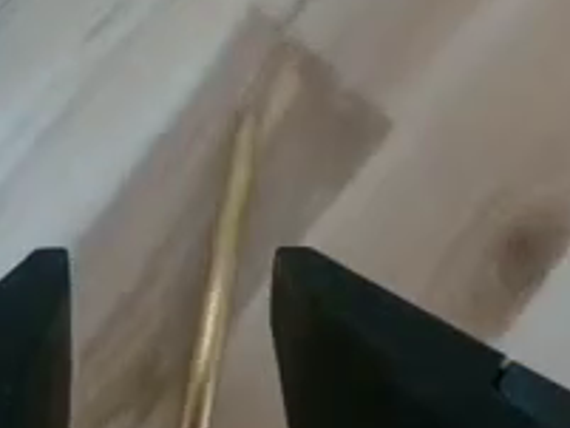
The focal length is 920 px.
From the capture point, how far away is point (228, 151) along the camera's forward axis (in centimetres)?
19.6

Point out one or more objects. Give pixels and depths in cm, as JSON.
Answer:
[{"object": "gold fork", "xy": [214, 276], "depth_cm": 19.2}]

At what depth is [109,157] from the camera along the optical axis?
0.190 metres

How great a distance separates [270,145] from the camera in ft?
0.653

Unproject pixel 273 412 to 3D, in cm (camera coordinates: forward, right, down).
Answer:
(19.1, -0.3, 3.9)

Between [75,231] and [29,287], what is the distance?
0.315 ft

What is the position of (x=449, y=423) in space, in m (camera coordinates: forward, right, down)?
(0.071, 0.011, 0.015)

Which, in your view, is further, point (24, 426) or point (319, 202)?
point (319, 202)

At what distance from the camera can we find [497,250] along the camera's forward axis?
20.8 cm

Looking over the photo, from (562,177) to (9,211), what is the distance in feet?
0.389

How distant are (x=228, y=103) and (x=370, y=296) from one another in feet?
0.358

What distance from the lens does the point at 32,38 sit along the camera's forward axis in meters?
0.189

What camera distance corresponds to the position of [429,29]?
0.695ft

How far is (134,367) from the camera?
18.5 centimetres

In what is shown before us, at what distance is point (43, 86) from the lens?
18.9 cm

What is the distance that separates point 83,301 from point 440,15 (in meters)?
0.101

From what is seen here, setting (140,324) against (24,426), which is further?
(140,324)
